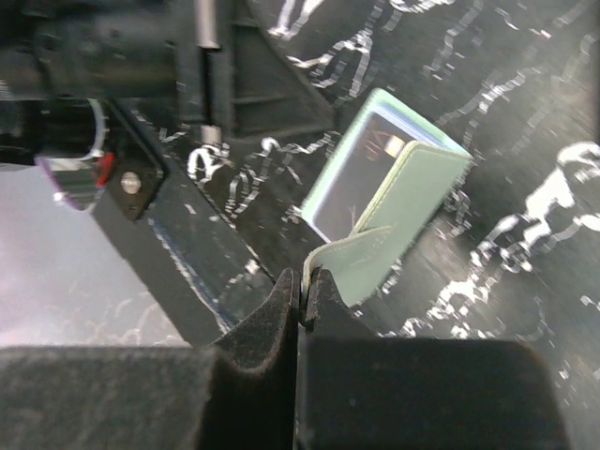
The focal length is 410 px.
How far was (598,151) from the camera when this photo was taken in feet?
0.663

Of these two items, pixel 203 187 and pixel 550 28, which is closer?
pixel 550 28

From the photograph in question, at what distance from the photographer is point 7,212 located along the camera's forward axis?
20.63 inches

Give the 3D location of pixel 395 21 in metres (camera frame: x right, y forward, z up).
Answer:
(0.059, 0.249, 0.127)

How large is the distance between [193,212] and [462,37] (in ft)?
0.818

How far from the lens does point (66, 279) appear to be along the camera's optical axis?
47.8 centimetres

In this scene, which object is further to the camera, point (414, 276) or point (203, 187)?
point (203, 187)

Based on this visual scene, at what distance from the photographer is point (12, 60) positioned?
0.180 metres

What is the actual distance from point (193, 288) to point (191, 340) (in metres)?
0.051

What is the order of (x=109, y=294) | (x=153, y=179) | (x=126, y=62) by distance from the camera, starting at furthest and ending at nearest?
(x=109, y=294), (x=153, y=179), (x=126, y=62)

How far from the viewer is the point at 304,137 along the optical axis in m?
0.293

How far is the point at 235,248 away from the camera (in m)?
0.341

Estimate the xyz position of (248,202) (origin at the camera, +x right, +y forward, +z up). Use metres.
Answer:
(-0.040, 0.326, 0.017)

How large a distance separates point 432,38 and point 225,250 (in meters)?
0.223

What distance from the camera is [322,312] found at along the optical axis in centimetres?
9.6

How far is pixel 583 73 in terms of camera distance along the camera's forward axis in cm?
20.1

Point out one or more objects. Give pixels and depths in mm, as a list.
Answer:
- sage-green folding card holder (409, 198): 195 mm

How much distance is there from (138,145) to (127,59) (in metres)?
0.197
